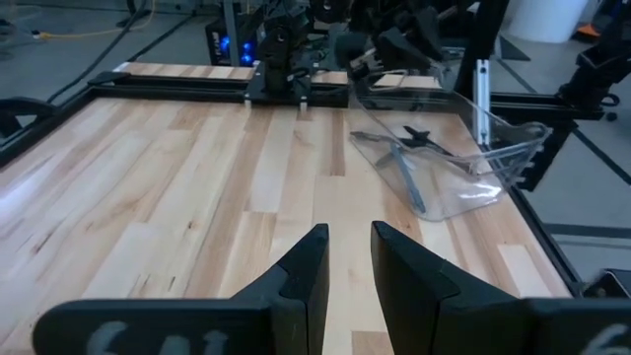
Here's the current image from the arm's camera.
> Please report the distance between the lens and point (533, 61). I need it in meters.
3.552 m.
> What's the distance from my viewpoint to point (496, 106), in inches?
25.0 in.
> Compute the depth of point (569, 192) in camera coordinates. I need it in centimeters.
189.7 cm.
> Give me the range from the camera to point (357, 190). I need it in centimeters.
45.4 cm.
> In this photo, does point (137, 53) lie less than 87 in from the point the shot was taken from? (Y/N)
N.
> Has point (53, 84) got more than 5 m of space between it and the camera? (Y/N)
N.
